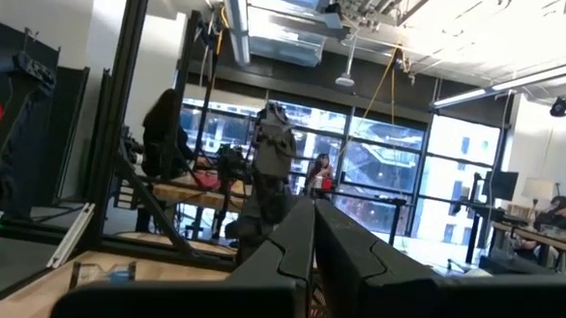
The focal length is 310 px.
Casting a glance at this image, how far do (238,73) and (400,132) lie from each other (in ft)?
8.15

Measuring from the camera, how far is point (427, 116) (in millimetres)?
4613

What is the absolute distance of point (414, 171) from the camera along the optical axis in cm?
461.1

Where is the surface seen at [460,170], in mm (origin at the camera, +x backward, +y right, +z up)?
(-4635, 2643, -174)

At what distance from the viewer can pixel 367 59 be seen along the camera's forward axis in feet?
15.02

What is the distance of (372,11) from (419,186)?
99.41 inches

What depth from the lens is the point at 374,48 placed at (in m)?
4.31

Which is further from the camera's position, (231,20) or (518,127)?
(518,127)

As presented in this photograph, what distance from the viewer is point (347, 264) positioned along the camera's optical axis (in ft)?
0.22

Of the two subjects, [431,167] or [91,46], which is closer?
[91,46]

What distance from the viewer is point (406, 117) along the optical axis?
15.097 ft

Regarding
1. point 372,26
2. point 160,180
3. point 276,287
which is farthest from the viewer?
point 372,26

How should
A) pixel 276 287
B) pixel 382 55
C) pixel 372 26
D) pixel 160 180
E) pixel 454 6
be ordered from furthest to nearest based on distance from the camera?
pixel 382 55 → pixel 372 26 → pixel 454 6 → pixel 160 180 → pixel 276 287

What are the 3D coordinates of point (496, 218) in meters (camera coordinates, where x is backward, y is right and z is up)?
(-3.429, 2.379, -0.668)

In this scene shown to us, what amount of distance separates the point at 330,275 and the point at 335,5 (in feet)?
12.20

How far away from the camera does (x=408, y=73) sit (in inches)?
178.24

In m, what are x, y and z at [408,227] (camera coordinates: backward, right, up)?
(-4.581, 1.848, -1.010)

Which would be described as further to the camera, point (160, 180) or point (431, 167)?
point (431, 167)

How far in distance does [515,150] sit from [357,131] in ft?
7.66

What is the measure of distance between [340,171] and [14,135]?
4.09 metres

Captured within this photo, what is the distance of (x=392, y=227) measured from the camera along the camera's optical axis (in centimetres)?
450.8

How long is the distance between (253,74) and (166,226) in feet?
12.98

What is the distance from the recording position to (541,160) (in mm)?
4482
